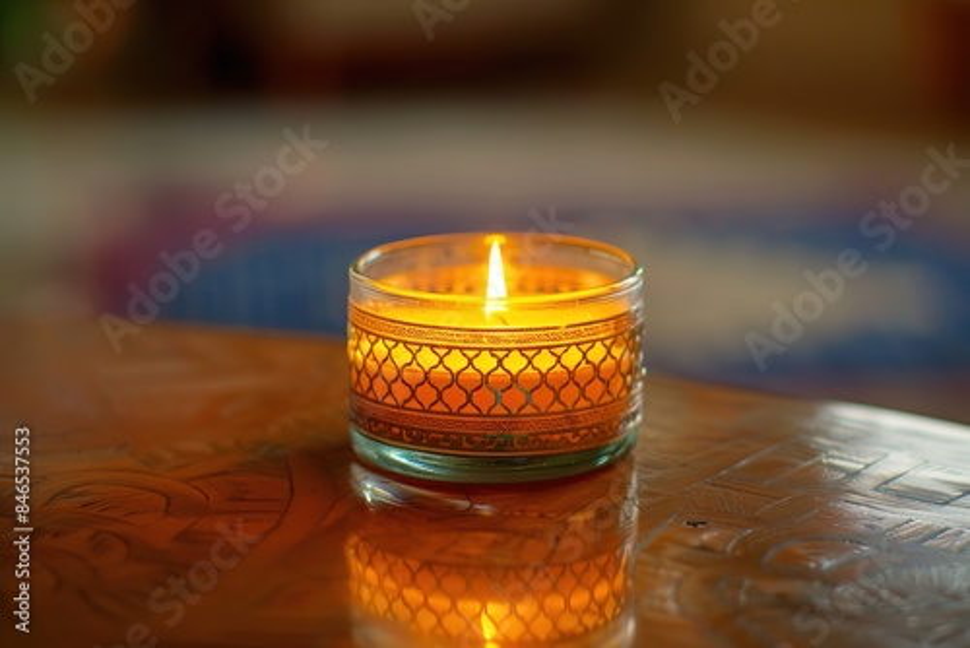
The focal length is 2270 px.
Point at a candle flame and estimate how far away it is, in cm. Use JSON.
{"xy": [495, 280], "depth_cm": 59.5}
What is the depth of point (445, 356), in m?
0.573
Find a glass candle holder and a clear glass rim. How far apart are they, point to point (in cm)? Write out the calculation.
Glass candle holder: at (495, 357), depth ≈ 57.1 cm
Clear glass rim: at (478, 301), depth ≈ 57.0 cm
Offset in the image plane ≈ 1.5 cm
Depth offset = 57.1 - 57.0 = 0.1 cm
Distance = sqrt(offset in the image plane^2 + depth offset^2) = sqrt(1.5^2 + 0.1^2) = 1.5 cm
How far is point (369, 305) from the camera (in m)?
0.587
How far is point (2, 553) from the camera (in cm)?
54.0
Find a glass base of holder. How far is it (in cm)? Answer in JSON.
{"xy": [487, 462], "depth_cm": 57.4}
